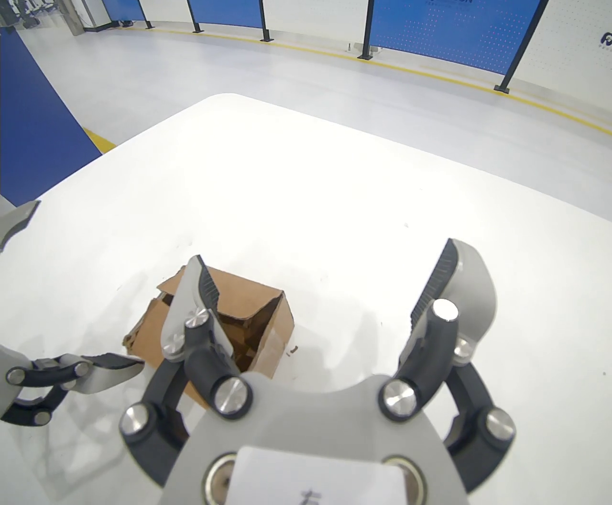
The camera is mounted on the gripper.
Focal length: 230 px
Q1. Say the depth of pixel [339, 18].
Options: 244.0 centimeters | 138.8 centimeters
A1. 244.0 centimeters

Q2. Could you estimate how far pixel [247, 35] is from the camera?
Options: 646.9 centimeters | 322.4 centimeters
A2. 322.4 centimeters

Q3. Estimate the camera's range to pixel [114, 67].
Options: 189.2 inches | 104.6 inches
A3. 104.6 inches

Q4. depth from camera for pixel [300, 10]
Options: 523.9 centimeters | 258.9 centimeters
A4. 258.9 centimeters

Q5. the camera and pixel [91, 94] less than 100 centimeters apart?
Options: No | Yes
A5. No

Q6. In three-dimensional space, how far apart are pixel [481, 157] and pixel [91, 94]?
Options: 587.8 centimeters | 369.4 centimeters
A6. 369.4 centimeters

